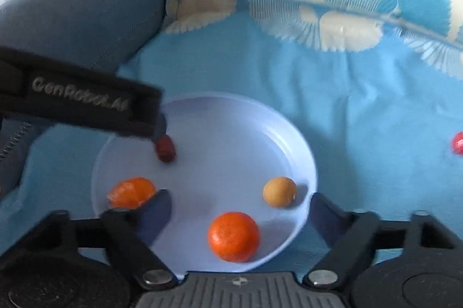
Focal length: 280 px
Is the peeled mandarin @ x=131, y=192 or is the pale lilac plate @ x=244, y=123 the farther one from the camera? -> The more distant is the pale lilac plate.
Set the gripper width for the tan longan @ x=279, y=191: how wide is it? -> It measures about 1.2 in.
Checking: how far is the whole orange mandarin @ x=233, y=236 from my camera right now? -> About 7.5 in.
what's the real distance the dark red date @ x=165, y=151 to the tan longan @ x=279, y=191 -> Just about 4.4 in.
